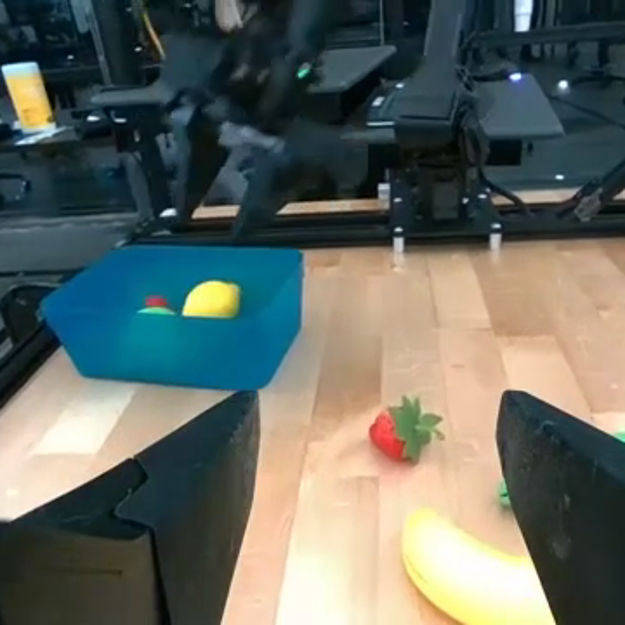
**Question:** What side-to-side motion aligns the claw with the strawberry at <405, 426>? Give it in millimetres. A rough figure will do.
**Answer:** right by 33 mm

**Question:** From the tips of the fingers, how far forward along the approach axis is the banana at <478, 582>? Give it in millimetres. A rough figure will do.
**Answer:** 91 mm

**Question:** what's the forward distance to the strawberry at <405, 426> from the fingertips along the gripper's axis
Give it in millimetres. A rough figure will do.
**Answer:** 194 mm

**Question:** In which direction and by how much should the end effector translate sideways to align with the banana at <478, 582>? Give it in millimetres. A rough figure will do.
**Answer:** right by 53 mm

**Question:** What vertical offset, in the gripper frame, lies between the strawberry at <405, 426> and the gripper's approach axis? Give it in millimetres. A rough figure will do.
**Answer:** down by 118 mm

